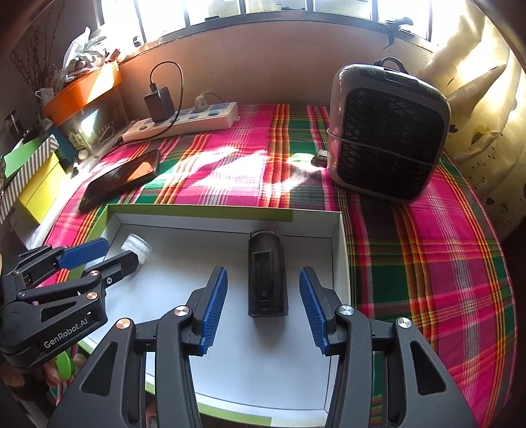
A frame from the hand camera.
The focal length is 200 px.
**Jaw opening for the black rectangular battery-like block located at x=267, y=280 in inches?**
1.0

